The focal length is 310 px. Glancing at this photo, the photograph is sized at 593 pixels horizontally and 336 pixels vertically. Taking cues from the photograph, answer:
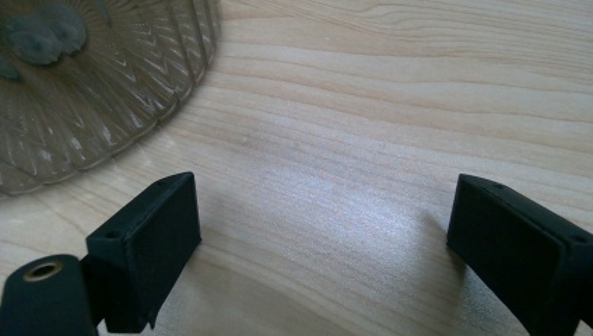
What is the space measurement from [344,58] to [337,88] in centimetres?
2.0

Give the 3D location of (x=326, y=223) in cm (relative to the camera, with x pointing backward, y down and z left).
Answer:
(-10.2, 1.9, -1.0)

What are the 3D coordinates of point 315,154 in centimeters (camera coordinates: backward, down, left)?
(-11.5, -0.5, -0.7)

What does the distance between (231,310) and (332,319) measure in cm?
3.0

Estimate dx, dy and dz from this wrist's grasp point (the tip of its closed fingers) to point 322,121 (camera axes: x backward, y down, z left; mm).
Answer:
(-11, -25, -2)

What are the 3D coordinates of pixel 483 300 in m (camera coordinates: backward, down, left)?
(-0.090, 0.040, -0.056)

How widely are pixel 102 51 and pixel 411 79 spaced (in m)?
0.118

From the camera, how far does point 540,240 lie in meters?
0.059

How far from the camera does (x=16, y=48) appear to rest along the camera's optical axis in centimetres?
7.8

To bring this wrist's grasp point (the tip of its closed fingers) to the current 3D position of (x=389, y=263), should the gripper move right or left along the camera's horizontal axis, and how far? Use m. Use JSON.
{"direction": "right", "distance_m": 0.021}

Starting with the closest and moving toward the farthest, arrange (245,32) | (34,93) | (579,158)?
(34,93), (579,158), (245,32)

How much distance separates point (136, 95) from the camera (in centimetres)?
10.8

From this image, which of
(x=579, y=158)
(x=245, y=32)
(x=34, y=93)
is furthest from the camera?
(x=245, y=32)

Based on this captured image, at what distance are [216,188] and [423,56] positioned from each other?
0.111 meters

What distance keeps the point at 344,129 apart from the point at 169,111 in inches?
2.80

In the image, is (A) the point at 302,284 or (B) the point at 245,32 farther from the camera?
(B) the point at 245,32

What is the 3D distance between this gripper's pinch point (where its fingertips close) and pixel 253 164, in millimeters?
26

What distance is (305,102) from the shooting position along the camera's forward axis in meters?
0.128

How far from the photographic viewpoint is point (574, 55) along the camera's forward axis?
14.1cm

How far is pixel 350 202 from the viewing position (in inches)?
4.16

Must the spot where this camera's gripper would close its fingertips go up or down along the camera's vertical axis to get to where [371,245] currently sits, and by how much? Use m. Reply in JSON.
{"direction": "down", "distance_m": 0.019}

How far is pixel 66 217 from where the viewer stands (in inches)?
4.06

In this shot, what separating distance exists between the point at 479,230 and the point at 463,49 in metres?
0.104

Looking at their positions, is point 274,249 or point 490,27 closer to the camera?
point 274,249

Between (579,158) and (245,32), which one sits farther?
(245,32)

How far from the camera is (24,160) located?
0.309 ft

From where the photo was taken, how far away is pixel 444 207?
105 millimetres
